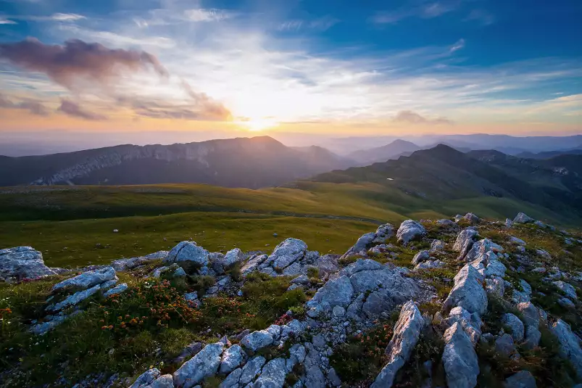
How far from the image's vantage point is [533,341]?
12.1 meters

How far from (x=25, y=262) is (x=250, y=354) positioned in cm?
2365

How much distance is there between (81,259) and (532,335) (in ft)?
193

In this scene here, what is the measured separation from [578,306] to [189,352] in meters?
22.6

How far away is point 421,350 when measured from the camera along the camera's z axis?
11320 millimetres

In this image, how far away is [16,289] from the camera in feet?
50.6

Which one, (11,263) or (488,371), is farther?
(11,263)

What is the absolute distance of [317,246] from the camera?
60406 mm

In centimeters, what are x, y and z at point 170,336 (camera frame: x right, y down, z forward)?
(-608, 717, 1335)

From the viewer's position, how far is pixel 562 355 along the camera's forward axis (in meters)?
11.9

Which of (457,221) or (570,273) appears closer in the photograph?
(570,273)

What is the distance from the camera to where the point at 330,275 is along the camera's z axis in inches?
811

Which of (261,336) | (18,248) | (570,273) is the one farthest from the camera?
(18,248)

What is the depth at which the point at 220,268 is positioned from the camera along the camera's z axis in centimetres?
2181

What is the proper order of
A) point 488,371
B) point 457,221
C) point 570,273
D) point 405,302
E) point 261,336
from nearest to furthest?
1. point 488,371
2. point 261,336
3. point 405,302
4. point 570,273
5. point 457,221

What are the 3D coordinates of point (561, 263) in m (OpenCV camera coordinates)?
(23.31, 6.00, 22.80)

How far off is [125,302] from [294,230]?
60212mm

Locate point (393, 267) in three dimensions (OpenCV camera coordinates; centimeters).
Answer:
(851, 605, 2186)

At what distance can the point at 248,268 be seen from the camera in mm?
23219

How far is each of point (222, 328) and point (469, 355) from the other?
38.3ft

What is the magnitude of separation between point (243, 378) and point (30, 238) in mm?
70916

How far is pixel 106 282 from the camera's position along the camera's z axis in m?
16.8

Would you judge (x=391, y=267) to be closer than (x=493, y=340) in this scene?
No
